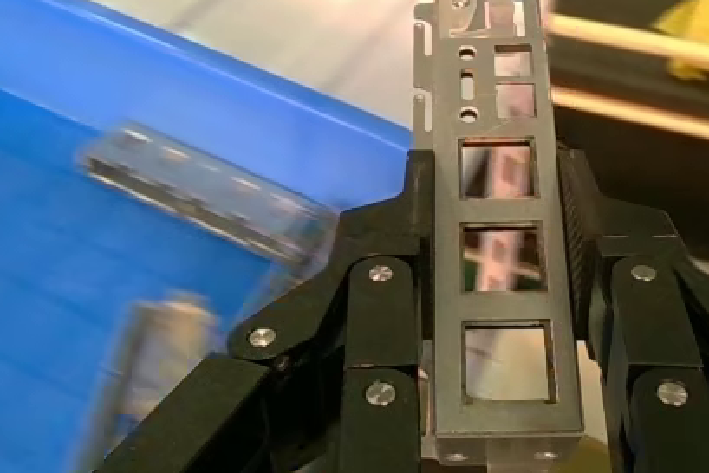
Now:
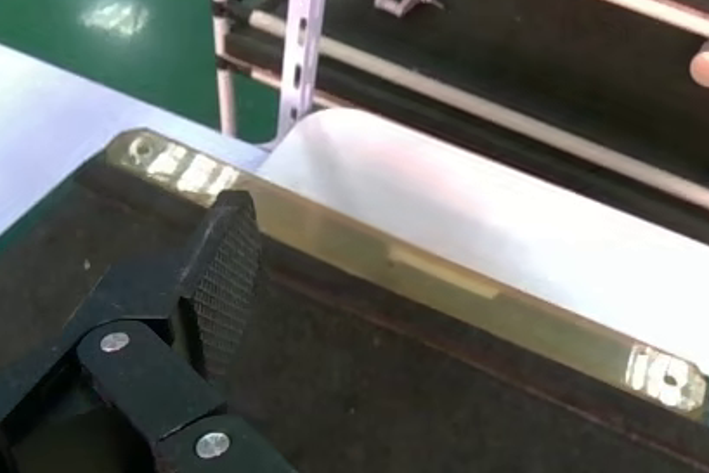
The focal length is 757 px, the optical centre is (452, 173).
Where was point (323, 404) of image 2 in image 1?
out of view
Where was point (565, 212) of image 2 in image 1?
out of view
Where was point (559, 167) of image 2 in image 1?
hidden
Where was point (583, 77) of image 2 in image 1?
out of view
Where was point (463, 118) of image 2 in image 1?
hidden
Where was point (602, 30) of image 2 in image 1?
out of view
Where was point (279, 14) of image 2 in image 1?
hidden
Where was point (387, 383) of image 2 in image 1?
out of view
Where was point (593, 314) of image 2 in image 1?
out of view
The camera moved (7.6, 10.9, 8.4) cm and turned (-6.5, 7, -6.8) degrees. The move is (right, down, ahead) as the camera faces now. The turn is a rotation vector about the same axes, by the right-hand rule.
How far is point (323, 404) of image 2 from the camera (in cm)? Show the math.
Same point in image 1: out of view, so can't triangulate
Depth by eye ~ 43.5 cm
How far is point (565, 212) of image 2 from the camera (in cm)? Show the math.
Same point in image 1: out of view, so can't triangulate
Depth by eye ~ 63.2 cm
